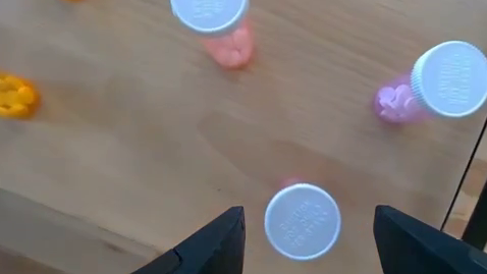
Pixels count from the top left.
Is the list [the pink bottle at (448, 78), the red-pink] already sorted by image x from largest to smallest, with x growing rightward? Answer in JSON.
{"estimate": "yes"}
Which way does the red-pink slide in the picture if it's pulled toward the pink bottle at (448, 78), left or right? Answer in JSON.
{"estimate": "right"}
